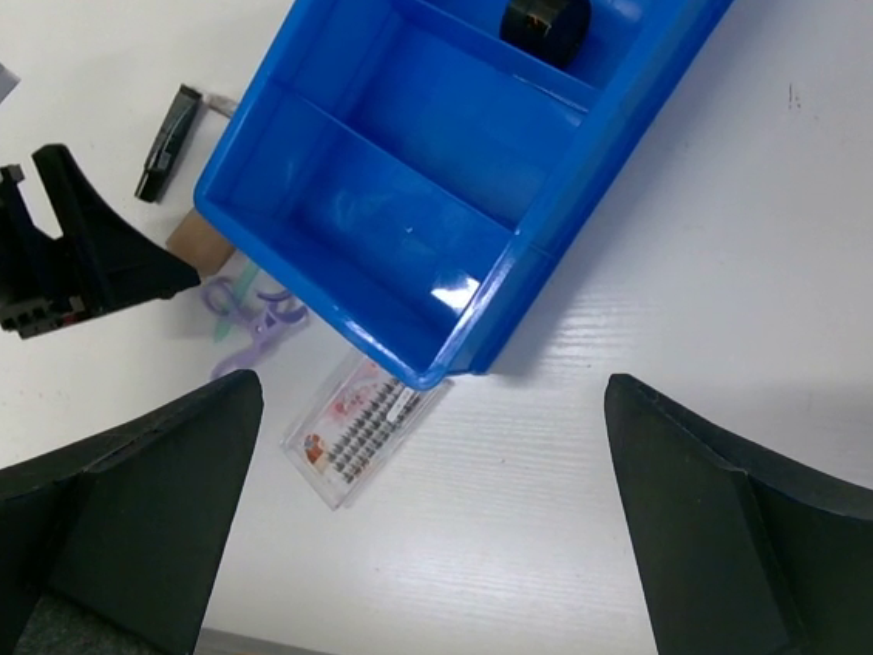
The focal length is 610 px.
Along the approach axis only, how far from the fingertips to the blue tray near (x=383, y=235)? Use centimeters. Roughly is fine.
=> Something like 22 cm.
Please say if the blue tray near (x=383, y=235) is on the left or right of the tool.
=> My answer: left.
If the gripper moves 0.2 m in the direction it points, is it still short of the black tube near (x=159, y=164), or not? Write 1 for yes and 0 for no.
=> 1
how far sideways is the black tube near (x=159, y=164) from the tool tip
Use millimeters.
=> Should be 228 mm to the left.
